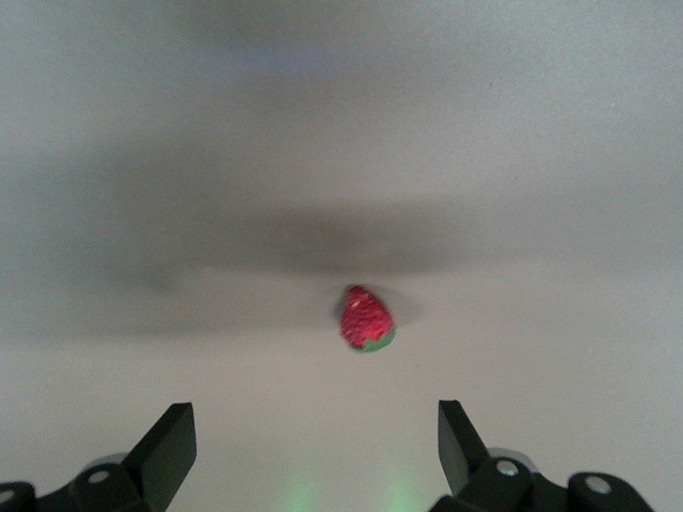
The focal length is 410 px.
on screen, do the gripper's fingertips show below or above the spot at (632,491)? above
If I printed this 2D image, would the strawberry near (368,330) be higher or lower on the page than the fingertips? higher
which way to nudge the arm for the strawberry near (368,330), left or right right
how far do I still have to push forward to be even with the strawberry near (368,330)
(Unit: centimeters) 7.0 cm
